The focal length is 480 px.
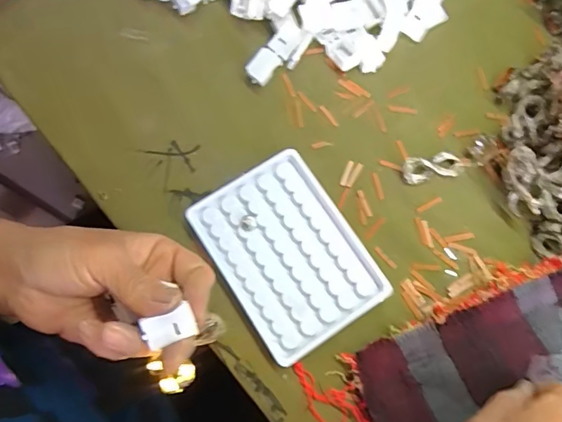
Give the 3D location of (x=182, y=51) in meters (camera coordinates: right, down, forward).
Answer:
(-0.081, -0.131, 0.396)

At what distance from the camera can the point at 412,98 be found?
39.0 cm

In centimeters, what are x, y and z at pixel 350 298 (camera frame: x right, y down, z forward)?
(4.9, 6.2, 33.5)

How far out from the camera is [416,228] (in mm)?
359

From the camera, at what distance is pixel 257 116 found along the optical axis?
0.382 metres

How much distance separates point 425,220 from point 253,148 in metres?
0.144

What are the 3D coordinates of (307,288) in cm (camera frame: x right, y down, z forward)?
(1.8, 5.5, 33.8)

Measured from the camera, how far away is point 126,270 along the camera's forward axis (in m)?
0.273

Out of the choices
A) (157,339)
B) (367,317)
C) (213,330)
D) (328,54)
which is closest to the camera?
(157,339)

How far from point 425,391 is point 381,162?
0.169 m

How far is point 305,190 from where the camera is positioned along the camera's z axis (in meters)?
0.355

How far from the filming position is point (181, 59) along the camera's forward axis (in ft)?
1.294

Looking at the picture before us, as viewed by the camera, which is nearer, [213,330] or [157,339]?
[157,339]

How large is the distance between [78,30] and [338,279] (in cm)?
29.0

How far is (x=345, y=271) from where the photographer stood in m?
0.341

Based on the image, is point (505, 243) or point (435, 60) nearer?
point (505, 243)

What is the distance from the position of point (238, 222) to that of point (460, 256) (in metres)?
0.167

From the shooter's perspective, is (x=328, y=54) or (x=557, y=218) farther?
(x=328, y=54)

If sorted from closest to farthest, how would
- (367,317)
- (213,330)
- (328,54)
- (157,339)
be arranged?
(157,339), (213,330), (367,317), (328,54)

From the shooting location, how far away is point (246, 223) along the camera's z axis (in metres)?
0.345

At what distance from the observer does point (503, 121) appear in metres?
0.376

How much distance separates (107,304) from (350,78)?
9.83 inches

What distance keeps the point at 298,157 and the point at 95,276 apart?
166 mm
